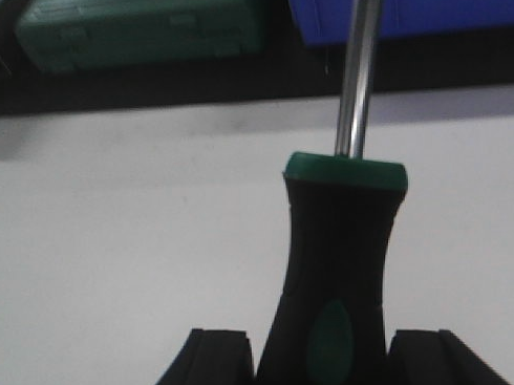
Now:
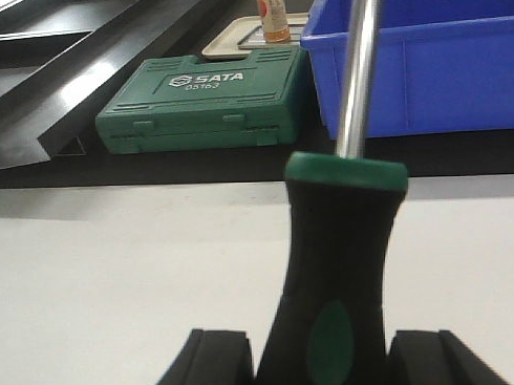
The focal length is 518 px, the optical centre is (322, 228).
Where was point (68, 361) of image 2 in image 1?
[10, 341]
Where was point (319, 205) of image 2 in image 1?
moved
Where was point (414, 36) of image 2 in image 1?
out of view
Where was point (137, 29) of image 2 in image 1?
out of view
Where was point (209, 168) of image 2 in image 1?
[161, 87]
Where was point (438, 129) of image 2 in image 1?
[436, 29]
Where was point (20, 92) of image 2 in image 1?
out of view
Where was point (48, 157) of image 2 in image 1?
out of view
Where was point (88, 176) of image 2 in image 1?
[19, 102]
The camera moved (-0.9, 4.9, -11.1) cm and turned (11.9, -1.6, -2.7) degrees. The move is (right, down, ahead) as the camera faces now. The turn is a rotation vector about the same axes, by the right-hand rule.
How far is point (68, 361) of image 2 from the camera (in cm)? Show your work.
Same point in image 1: (10, 341)
Lens distortion: small
With the camera's turn undone = (10, 341) rotated by (-11.9, 1.6, 2.7) degrees = (2, 442)
Shift in y = 442 - 361 = 81 px
Pixels from centre = 442 - 228 = 214 px
Depth = (focal length · move down - pixels from centre · move ahead) / shift = (518 · 4.9 - 214 · (-11.1)) / 81 = (2538.2 - (-2375.4)) / 81 = 4913.6 / 81 = 60.7 cm
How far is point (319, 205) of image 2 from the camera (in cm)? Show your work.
Same point in image 1: it moved, so can't triangulate
Depth by eye ≈ 9.3 cm
